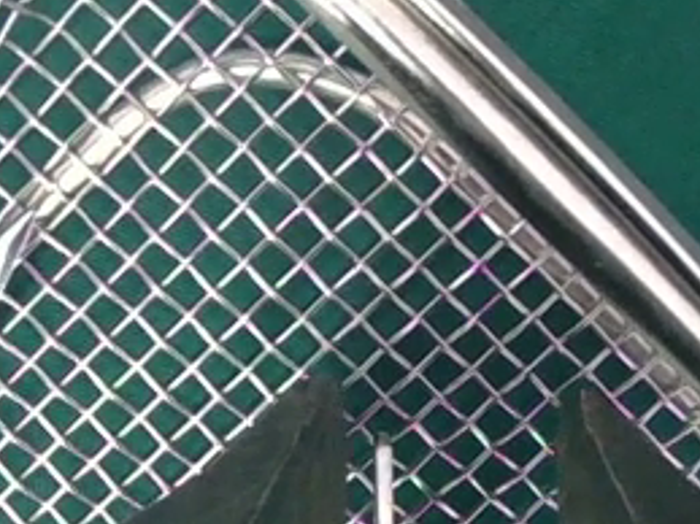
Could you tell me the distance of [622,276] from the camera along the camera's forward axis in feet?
0.251

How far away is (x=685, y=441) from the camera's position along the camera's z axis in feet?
0.494

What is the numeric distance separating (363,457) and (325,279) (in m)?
0.025

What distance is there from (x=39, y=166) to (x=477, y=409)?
6.3 centimetres

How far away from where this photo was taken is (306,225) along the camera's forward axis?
147 mm

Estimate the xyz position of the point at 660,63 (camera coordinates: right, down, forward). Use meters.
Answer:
(0.038, -0.024, 0.139)

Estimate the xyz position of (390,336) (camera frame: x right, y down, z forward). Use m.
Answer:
(0.006, 0.010, 0.150)

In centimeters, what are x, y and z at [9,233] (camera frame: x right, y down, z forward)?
(-4.1, -0.3, 14.7)

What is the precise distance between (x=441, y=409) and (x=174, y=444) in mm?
36

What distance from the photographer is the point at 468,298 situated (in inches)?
5.81

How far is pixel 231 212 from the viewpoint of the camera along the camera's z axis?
0.147 metres

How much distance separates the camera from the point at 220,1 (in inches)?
5.53

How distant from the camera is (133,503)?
0.161m

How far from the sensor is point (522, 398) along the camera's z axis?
0.495 feet

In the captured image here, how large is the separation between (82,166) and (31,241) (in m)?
0.012

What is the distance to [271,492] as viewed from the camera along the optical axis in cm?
10.4

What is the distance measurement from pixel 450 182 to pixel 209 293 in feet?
0.110

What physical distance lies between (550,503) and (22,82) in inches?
3.38
